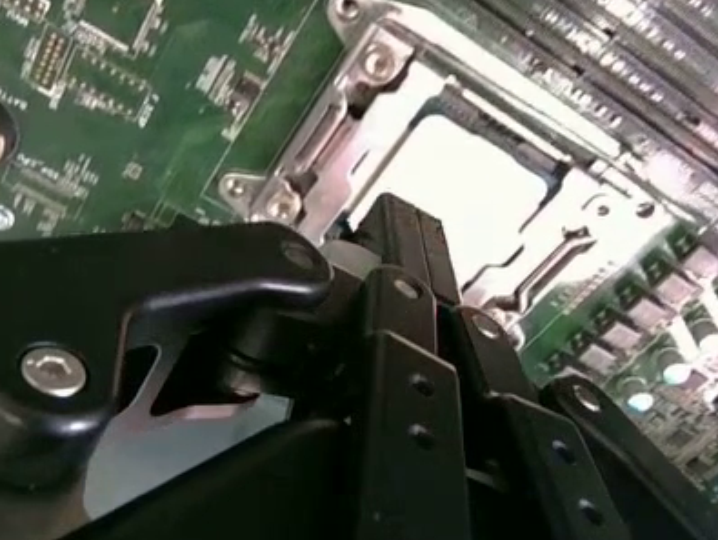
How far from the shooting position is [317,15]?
0.168 metres

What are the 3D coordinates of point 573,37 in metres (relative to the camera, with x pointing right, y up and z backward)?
(0.049, 0.053, -0.167)

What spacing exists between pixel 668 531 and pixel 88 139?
16.1cm

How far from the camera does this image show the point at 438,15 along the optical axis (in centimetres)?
16.6

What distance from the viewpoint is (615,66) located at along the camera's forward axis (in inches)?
6.69

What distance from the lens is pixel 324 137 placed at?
0.179 meters

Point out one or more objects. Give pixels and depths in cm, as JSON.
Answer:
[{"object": "cpu", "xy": [466, 182], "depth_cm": 18.2}]

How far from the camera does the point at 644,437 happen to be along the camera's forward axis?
11.4 centimetres

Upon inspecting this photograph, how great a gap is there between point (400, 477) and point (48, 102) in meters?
0.151

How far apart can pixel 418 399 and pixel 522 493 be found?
17mm

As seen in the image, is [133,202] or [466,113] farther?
[133,202]

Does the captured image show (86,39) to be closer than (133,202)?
Yes

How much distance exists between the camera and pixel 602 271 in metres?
0.205

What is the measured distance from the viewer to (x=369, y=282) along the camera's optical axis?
117 mm

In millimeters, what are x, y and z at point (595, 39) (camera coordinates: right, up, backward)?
(54, 53, -166)

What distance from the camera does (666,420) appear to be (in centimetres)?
23.8

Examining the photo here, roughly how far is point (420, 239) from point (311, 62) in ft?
0.191

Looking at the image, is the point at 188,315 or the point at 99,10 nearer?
the point at 188,315
